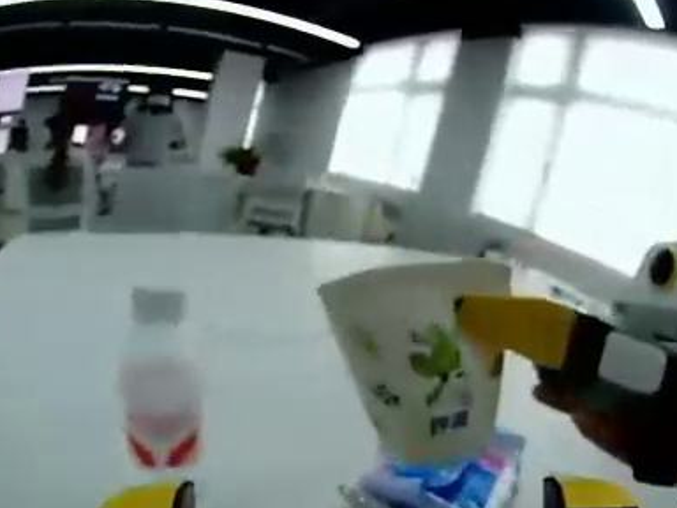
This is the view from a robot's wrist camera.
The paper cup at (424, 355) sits 0.14 m from the camera.
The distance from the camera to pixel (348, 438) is 0.35 m.
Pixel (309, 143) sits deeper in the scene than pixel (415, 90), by 1.54 m.
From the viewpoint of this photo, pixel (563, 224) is 2.28 m away.
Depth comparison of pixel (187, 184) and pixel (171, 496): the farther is pixel (187, 184).
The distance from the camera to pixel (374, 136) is 4.05 m.
